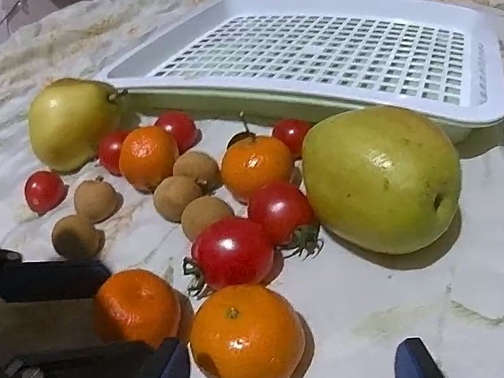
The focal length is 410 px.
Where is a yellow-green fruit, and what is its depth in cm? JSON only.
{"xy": [380, 170], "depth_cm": 14.4}
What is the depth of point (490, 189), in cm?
20.0
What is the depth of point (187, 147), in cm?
25.4
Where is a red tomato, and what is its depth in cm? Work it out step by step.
Position in the image: (231, 250)
Endpoints: (185, 261), (271, 244)
Size in pixels = sqrt((271 - 185)**2 + (261 - 244)**2) = 88 px
Actual size ~ 3.9 cm
Distance = focal length * actual size / size in pixels = 410 * 3.9 / 88 = 18.2 cm
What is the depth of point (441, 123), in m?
0.21
